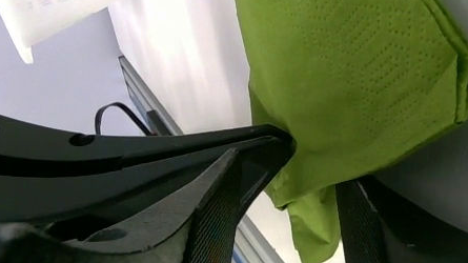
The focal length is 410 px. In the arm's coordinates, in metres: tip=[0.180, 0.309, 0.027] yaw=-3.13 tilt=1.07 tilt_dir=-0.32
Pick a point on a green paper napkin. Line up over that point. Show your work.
Green paper napkin: at (363, 67)
Going straight down, the gripper lands at: (329, 145)
Error right in the image: about 0.028 m
Error up in the image: about 0.049 m
Image right, in the arm's axes = (cos(yaw), sin(yaw)) = (cos(-3.13), sin(-3.13)) = (-1.000, -0.012)
Image up, in the arm's axes = (-sin(yaw), cos(yaw)) = (0.012, -1.000)
Move = error right * image right + error up * image up = 0.028 * (-1.000, -0.012) + 0.049 * (0.012, -1.000) = (-0.027, -0.049) m
New position = tip + move = (0.180, 0.309) + (-0.027, -0.049) = (0.153, 0.260) m
Length of the move = sqrt((-0.027)^2 + (-0.049)^2) = 0.056 m
Lined up to begin with (within 0.02 m)? 0.056 >= 0.02, so no
